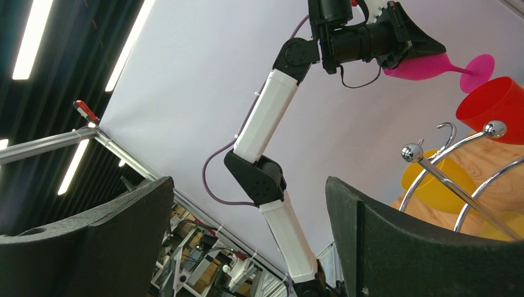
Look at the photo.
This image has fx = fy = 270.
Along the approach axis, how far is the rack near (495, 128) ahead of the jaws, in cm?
6.0 centimetres in the pointing direction.
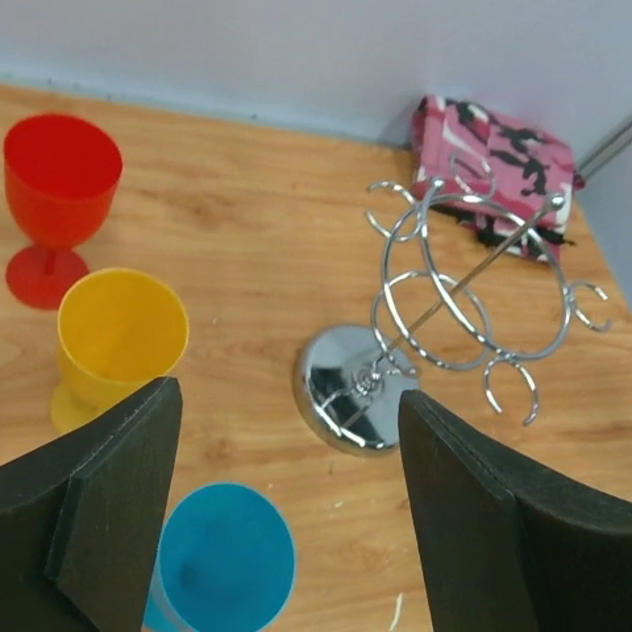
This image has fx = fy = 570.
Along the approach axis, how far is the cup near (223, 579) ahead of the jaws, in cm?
3.3 centimetres in the pointing direction.
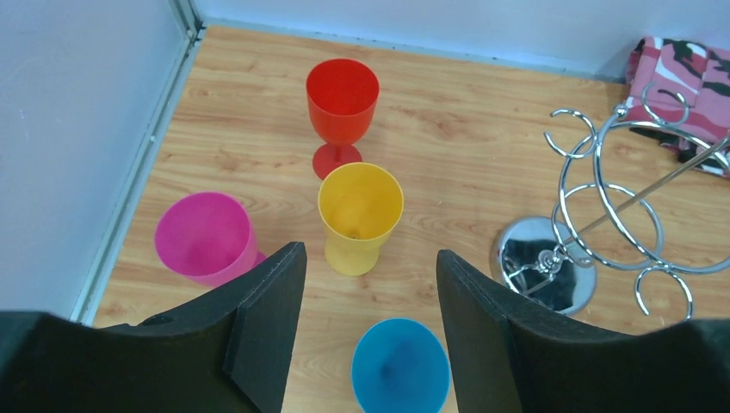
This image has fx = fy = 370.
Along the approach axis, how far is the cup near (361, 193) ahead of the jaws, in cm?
19.7 centimetres in the pointing direction.
